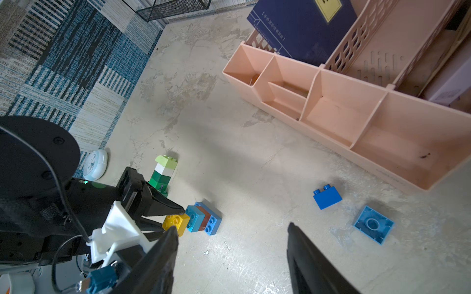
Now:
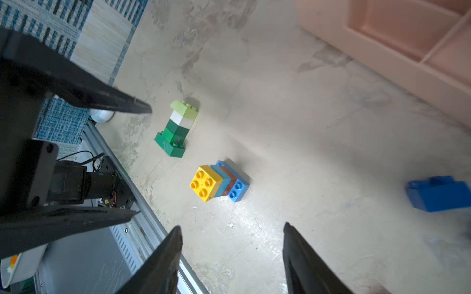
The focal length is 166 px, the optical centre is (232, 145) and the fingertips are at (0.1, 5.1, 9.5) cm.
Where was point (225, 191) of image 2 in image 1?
[202, 227]
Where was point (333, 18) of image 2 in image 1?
[254, 97]
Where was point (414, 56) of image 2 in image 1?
[296, 117]
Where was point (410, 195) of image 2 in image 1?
[316, 201]
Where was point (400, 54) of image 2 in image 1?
[289, 116]
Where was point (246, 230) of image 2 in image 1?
[218, 254]
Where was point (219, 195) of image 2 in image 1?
[196, 229]
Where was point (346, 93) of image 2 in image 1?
[273, 138]
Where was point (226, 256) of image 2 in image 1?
[204, 283]
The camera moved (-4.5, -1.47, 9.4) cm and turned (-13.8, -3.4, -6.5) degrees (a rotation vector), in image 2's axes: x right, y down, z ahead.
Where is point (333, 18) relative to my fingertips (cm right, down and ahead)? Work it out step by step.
Match in image 1: (254, 97)
Lens distortion: small
With the camera's turn undone = (254, 97) rotated by (13.8, 3.4, 6.5) degrees = (275, 53)
Shift in x = 275 - 333 = -58 px
Pixels from centre = 275 - 232 = 43 px
Depth = (focal length * move right - pixels from centre * move ahead) / shift = (166 * (-4.5) - 43 * 9.4) / (-58) = (-747 - 404.2) / (-58) = -1151.2 / (-58) = 19.8 cm
Right of the camera ~ 12.1 cm
Down from the camera ~ -14.2 cm
From the fingertips = (right, down, depth) - fingertips = (12.1, -14.2, 19.8) - (0.1, 5.1, 9.5) = (12.0, -19.3, 10.3) cm
Is that point where the fingertips would close? no
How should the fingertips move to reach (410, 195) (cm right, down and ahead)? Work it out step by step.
Match in image 1: (316, 201)
Lens distortion: small
With the camera's turn undone = (316, 201) rotated by (13.8, 3.4, 6.5) degrees = (319, 169)
Shift in x = 319 - 410 = -91 px
Pixels from centre = 319 - 232 = 87 px
Depth = (focal length * move right - pixels from centre * move ahead) / shift = (166 * (-4.5) - 87 * 9.4) / (-91) = (-747 - 817.8) / (-91) = -1564.8 / (-91) = 17.2 cm
Right of the camera ~ 18.6 cm
Down from the camera ~ 4.8 cm
From the fingertips = (right, down, depth) - fingertips = (18.6, 4.8, 17.2) - (0.1, 5.1, 9.5) = (18.5, -0.3, 7.7) cm
Is that point where the fingertips would close? no
